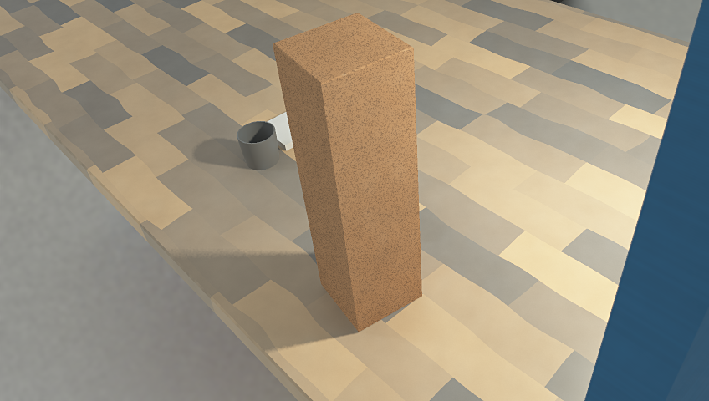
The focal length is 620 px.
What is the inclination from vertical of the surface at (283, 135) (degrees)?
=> 90 deg.
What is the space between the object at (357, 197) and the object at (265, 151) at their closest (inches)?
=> 7.7 inches.
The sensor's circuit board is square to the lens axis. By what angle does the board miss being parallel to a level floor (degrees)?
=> 48 deg.
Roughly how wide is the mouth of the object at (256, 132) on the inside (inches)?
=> 1.7 inches.
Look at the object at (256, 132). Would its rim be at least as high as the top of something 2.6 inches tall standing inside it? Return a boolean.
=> False
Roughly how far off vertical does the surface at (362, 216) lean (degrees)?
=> 0 deg.
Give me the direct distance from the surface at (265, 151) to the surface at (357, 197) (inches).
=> 11.6 inches.
